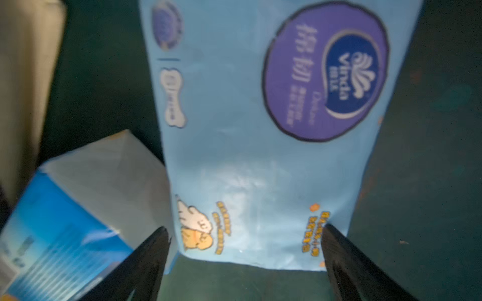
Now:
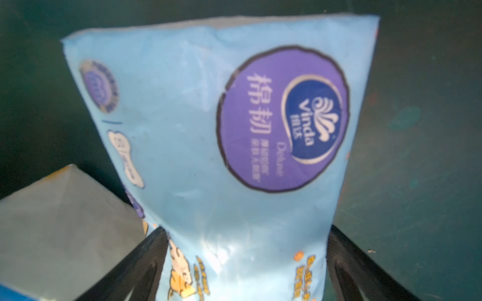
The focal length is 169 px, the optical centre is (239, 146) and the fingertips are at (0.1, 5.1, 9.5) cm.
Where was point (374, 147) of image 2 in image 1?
[414, 130]
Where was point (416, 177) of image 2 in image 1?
[461, 164]
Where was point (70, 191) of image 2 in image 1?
[127, 150]
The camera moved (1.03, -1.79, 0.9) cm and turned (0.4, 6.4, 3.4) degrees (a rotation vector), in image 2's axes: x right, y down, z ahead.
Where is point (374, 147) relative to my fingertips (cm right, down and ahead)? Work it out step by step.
Same point in image 1: (414, 130)
Lens distortion: small
Corrected for the turn = (414, 130) rotated by (-0.4, -6.4, -3.4) degrees = (378, 124)
Parallax in y = 124 - 147 = -23 px
Pixels from centre = 124 - 146 = -22 px
Depth = (focal length * move down - pixels from centre * move ahead) / parallax = (169 * (-1.79) - (-22) * 0.9) / (-23) = (-302.51 - (-19.8)) / (-23) = -282.71 / (-23) = 12.3 cm
Right of the camera = (x - centre x) * depth / focal length = (374 - 239) * 12.3 / 169 = 9.8 cm
Down from the camera = (y - centre y) * depth / focal length = (147 - 146) * 12.3 / 169 = 0.1 cm
From the fingertips = (right, down, depth) - fingertips = (9.8, 0.1, 12.3) - (0.1, 5.1, 9.5) = (9.7, -5.0, 2.8) cm
Between the fingers? no
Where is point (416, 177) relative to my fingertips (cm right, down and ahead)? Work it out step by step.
Same point in image 1: (461, 164)
Lens distortion: small
Corrected for the turn = (461, 164) rotated by (-0.4, -6.4, -3.4) degrees = (417, 152)
Parallax in y = 152 - 177 = -25 px
Pixels from centre = 152 - 146 = 6 px
Depth = (focal length * move down - pixels from centre * move ahead) / parallax = (169 * (-1.79) - 6 * 0.9) / (-25) = (-302.51 - 5.4) / (-25) = -307.91 / (-25) = 12.3 cm
Right of the camera = (x - centre x) * depth / focal length = (416 - 239) * 12.3 / 169 = 12.9 cm
Down from the camera = (y - centre y) * depth / focal length = (177 - 146) * 12.3 / 169 = 2.3 cm
From the fingertips = (right, down, depth) - fingertips = (12.9, 2.3, 12.3) - (0.1, 5.1, 9.5) = (12.8, -2.8, 2.8) cm
Between the fingers? no
